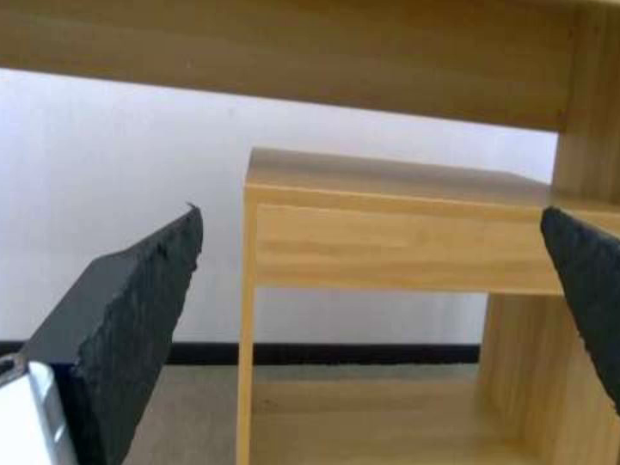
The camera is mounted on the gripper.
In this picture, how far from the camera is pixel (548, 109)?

Approx. 76.4 centimeters

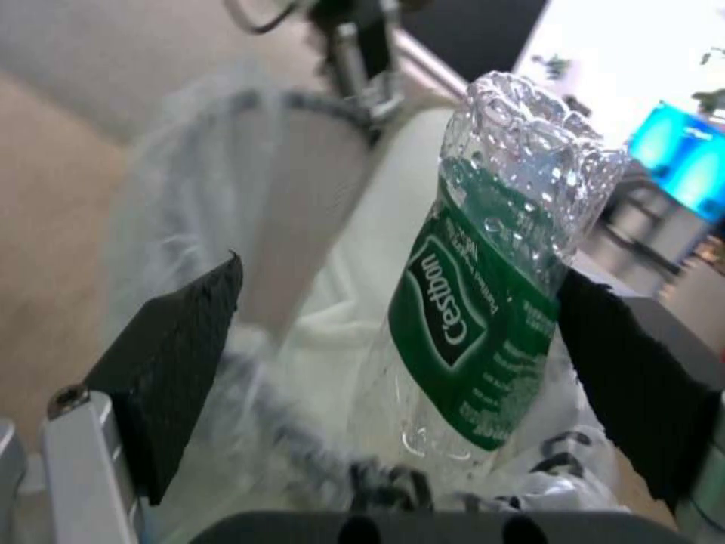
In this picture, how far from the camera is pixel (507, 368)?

Approx. 11.3 centimeters

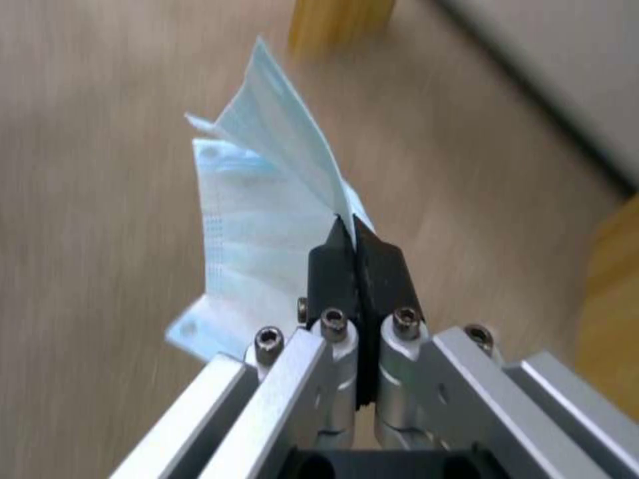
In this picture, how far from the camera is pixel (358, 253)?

Approx. 12.3 centimeters

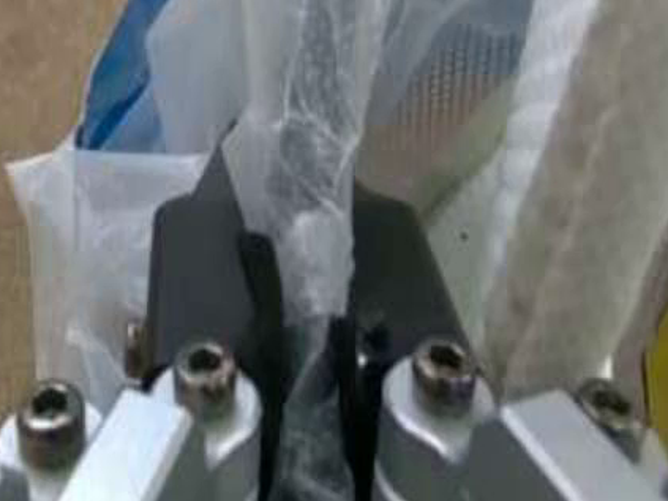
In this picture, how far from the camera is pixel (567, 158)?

Approx. 11.9 centimeters

